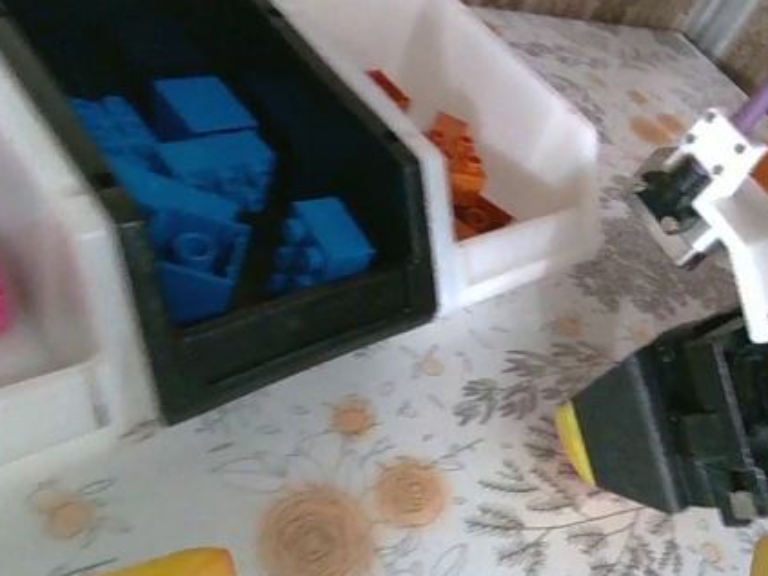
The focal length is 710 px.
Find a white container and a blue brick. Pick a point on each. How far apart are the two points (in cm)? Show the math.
White container: pixel (403, 26), depth ≈ 40.3 cm
Blue brick: pixel (193, 108), depth ≈ 31.8 cm
Difference in the image plane ≈ 11.2 cm
Depth difference = 40.3 - 31.8 = 8.5 cm
Total distance = sqrt(difference in the image plane^2 + depth difference^2) = sqrt(11.2^2 + 8.5^2) = 14.1 cm
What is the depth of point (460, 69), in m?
0.401
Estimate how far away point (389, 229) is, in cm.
28.9
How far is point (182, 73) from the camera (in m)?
0.331
